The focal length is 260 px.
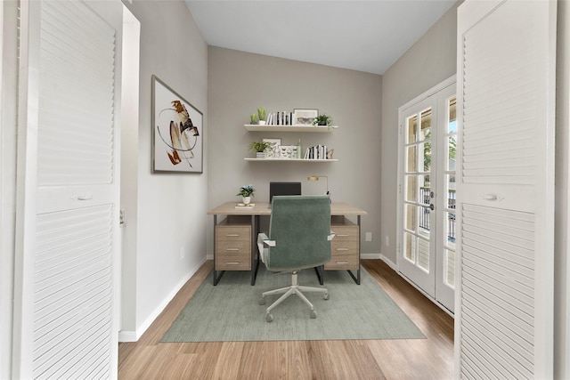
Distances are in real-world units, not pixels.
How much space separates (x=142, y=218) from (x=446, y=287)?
2517 mm

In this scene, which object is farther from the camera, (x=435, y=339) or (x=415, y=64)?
(x=415, y=64)

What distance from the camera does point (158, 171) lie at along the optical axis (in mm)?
2062

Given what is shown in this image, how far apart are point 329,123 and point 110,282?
112 inches

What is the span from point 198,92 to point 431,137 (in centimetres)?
259

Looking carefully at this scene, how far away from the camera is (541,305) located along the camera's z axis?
2.87 feet

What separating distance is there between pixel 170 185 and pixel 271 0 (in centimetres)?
192

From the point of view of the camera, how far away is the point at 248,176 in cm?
353

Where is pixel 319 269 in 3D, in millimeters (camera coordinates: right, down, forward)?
(383, 886, 2908)

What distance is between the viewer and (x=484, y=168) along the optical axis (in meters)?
1.13

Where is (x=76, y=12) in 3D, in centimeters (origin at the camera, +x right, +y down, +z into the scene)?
(-77, -65, 96)

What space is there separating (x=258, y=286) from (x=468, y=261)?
1.98 meters

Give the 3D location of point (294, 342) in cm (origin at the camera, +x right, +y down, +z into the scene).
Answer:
(6, 104, 177)

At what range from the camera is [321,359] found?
1.62 meters

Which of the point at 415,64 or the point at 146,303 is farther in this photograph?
the point at 415,64

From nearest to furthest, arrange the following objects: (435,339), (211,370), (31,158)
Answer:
1. (31,158)
2. (211,370)
3. (435,339)

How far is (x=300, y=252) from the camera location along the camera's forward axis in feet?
6.84

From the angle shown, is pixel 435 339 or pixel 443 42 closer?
pixel 435 339

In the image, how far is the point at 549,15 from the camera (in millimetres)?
840

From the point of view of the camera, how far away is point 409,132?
117 inches

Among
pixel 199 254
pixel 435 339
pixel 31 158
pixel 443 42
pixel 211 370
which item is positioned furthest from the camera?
pixel 199 254

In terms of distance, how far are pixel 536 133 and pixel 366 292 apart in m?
2.05

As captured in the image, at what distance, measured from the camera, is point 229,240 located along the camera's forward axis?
8.91 feet
